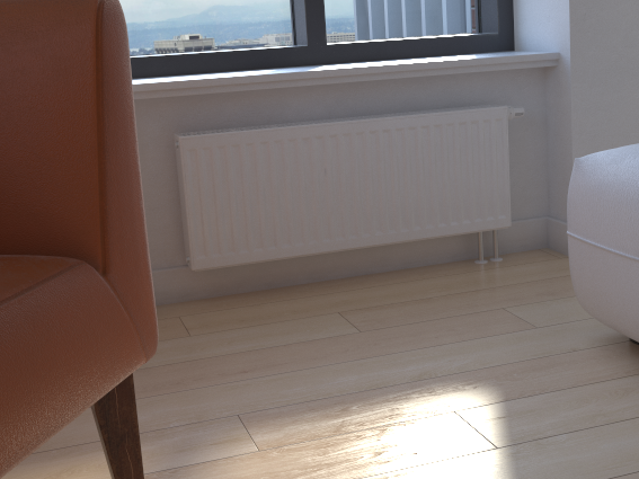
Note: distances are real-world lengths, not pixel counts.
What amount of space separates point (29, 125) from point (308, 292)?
1.48m

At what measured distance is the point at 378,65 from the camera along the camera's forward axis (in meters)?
2.71

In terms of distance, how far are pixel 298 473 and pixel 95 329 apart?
1.72 ft

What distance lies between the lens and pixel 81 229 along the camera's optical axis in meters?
1.35

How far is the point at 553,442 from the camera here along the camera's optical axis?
171cm

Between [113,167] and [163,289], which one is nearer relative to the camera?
[113,167]

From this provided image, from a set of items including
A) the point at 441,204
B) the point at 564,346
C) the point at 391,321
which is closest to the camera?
the point at 564,346

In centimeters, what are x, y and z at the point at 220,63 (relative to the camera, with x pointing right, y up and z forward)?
(-28, 50, 287)

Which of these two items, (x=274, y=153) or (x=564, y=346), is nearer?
(x=564, y=346)

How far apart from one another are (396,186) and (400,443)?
3.71 ft

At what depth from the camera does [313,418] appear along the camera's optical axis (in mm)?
1899

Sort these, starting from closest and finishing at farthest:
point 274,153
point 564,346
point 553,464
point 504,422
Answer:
point 553,464 → point 504,422 → point 564,346 → point 274,153

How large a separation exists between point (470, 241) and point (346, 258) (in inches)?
15.4

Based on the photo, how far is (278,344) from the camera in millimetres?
2343

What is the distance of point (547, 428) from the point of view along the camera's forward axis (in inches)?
69.7

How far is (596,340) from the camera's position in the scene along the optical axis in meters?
2.20

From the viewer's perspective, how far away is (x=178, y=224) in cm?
273

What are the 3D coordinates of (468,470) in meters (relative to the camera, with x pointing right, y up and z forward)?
(0.24, -0.38, 1.64)

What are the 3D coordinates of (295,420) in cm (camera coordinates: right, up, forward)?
(-4, -34, 190)

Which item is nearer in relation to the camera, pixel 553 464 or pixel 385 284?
pixel 553 464

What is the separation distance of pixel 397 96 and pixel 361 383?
1061mm

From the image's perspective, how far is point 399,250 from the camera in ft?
9.56

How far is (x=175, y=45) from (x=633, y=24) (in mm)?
1344
